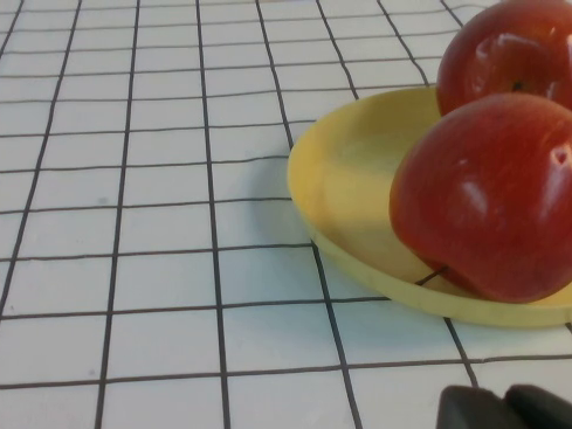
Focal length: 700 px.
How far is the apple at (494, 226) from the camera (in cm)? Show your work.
Real size: about 7.6 cm
Edge pixels: (494, 95), (494, 299)
Size in the image = 299 - 95 = 204 px
Depth = focal length * real size / size in the image = 700 * 7.6 / 204 = 26.1 cm
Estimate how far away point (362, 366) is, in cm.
27.3
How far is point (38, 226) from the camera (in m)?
0.35
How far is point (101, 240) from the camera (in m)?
0.34
